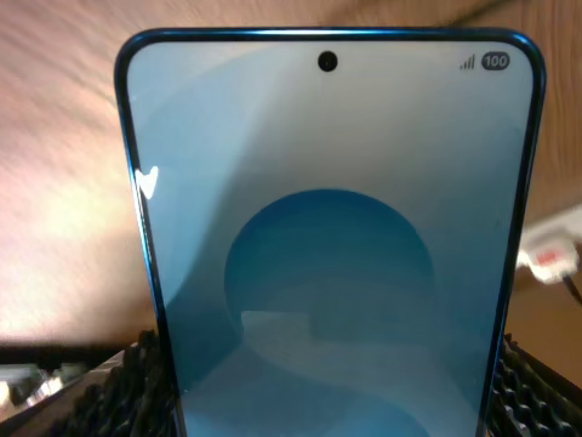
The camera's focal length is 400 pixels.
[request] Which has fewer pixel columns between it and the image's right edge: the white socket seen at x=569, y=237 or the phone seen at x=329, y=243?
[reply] The white socket
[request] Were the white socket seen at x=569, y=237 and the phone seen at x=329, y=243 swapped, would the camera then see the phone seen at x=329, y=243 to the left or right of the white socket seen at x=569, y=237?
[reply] Right
